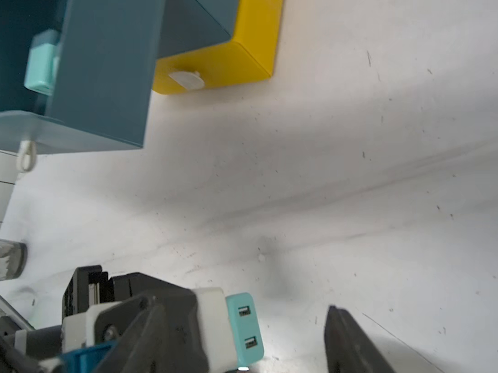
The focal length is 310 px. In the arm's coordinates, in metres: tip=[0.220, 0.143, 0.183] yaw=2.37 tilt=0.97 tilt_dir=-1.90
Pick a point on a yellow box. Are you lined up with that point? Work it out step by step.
Yellow box: pixel (236, 62)
Going straight down, the gripper lands at: (368, 301)
Offset right in the image ≈ -0.090 m
Offset up in the image ≈ 0.208 m
Image right, in the arm's axes = (cos(yaw), sin(yaw)) = (cos(2.37), sin(2.37)) = (-0.717, 0.697)
Image up, in the arm's axes = (-sin(yaw), cos(yaw)) = (-0.697, -0.717)
Move = offset right × image right + offset up × image up = -0.090 × (-0.717, 0.697) + 0.208 × (-0.697, -0.717) = (-0.080, -0.212) m
New position = tip + move = (0.220, 0.143) + (-0.080, -0.212) = (0.140, -0.069) m
Distance to move = √((-0.080)² + (-0.212)²) = 0.227 m
Lined up (within 0.02 m)? 0.227 ≥ 0.02, so no
